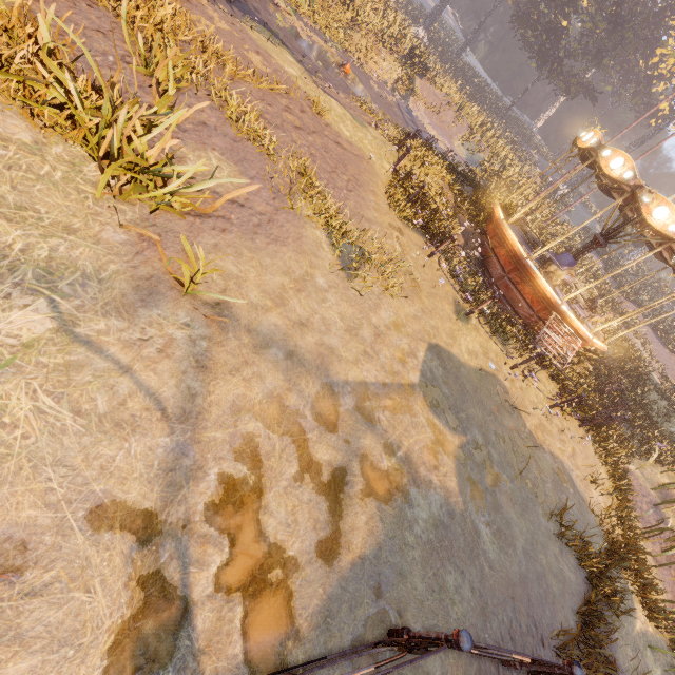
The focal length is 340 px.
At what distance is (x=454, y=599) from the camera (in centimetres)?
440

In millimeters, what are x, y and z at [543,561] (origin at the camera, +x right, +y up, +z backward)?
(3692, -4013, -6043)

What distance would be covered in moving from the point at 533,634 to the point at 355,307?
18.7 feet

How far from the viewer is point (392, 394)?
569cm

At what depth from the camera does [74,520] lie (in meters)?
2.52

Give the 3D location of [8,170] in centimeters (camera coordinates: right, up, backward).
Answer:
(-328, 167, -337)

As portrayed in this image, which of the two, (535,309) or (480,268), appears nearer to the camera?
(535,309)

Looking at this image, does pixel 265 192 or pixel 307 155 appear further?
pixel 307 155

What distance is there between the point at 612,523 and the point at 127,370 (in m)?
11.7

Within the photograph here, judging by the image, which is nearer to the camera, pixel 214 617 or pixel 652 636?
pixel 214 617

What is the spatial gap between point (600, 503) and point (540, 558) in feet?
12.7

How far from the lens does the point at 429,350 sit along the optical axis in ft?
23.8

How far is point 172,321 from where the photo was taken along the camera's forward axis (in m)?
3.70

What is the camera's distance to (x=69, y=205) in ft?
11.8

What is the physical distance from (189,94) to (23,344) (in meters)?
5.55

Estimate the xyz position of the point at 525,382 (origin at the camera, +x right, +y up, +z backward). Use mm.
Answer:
(5500, -1309, -9859)

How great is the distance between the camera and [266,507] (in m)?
3.48

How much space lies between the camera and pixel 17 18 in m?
4.16

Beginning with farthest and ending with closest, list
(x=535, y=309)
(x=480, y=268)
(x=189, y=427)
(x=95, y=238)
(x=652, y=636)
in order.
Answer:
(x=480, y=268) > (x=535, y=309) > (x=652, y=636) > (x=95, y=238) > (x=189, y=427)

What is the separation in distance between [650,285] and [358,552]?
5251 cm

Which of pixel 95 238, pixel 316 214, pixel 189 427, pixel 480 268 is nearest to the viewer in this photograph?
pixel 189 427

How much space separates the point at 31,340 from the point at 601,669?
28.5 ft

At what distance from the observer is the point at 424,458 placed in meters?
5.41
